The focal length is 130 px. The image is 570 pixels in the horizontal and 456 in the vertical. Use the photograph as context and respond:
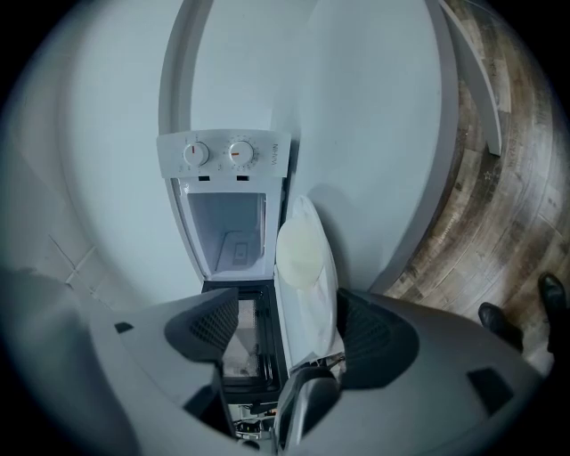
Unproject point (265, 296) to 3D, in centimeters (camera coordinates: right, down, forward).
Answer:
(-5.7, 21.3, 38.5)

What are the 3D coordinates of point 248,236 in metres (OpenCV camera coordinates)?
(-0.164, 0.045, 0.612)

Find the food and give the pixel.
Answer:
[300,252]

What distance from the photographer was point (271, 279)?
1.404 feet

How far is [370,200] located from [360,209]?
0.01 metres

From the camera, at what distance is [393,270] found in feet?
0.23

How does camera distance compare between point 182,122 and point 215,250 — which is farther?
point 182,122

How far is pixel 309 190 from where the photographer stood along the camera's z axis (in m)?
0.18

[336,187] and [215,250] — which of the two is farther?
[215,250]

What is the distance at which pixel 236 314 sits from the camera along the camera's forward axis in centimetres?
8.1

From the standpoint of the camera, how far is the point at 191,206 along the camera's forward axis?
0.27 meters

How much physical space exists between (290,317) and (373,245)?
0.916 feet

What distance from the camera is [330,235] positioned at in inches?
5.30

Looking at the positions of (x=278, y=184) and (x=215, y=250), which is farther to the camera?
(x=215, y=250)

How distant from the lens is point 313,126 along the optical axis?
159 mm

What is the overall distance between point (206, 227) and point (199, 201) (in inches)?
3.45

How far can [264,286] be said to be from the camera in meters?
0.41

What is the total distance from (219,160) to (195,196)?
132 millimetres
